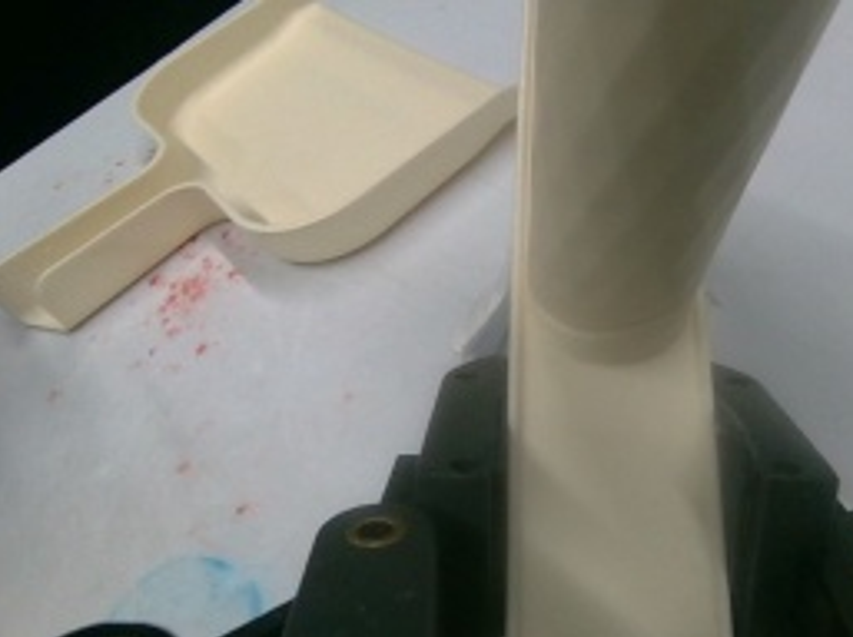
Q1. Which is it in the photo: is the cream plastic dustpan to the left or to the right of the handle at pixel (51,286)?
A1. Right

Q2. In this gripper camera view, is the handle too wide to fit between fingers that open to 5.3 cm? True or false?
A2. False

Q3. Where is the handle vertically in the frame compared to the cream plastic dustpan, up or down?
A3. Down

